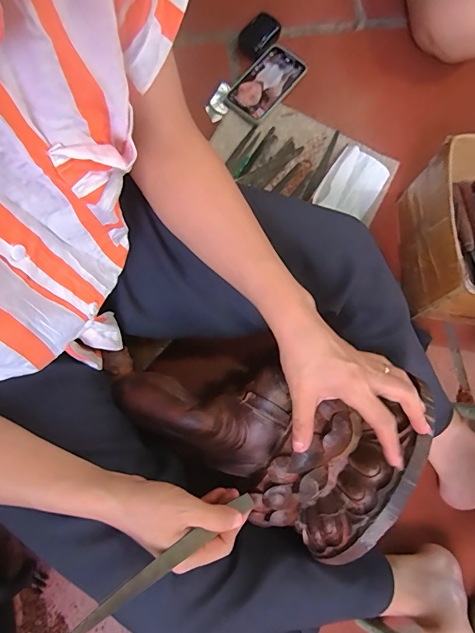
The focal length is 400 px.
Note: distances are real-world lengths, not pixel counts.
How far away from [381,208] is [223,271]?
0.451 m

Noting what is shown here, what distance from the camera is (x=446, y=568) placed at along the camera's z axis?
1.703 feet

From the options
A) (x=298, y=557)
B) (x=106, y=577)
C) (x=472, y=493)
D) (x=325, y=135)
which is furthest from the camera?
(x=325, y=135)

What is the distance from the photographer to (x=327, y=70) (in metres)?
0.794

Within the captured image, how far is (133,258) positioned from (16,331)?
179 millimetres

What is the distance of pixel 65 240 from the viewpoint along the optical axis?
1.074 ft

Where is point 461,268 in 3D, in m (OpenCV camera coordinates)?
(0.281, -0.055, 0.541)

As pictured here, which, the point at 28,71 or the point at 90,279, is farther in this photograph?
the point at 90,279

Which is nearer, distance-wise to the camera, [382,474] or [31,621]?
[382,474]

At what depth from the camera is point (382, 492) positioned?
1.187 ft

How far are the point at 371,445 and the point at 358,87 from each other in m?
0.664

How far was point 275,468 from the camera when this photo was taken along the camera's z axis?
376 millimetres

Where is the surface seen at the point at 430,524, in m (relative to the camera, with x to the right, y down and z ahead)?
(0.291, 0.317, 0.591)

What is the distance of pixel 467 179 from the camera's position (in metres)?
0.685

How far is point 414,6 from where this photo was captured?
2.571 feet

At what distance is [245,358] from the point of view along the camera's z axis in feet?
2.010

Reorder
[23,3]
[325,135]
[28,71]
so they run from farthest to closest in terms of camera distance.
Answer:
[325,135] > [28,71] > [23,3]

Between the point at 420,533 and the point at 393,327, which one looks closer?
the point at 393,327

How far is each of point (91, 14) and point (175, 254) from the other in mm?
226

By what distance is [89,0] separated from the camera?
9.19 inches

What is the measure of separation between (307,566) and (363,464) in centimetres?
14.8

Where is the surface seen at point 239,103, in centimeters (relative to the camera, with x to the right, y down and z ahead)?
(0.0, -35.2, 74.4)

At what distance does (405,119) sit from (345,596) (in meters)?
0.762
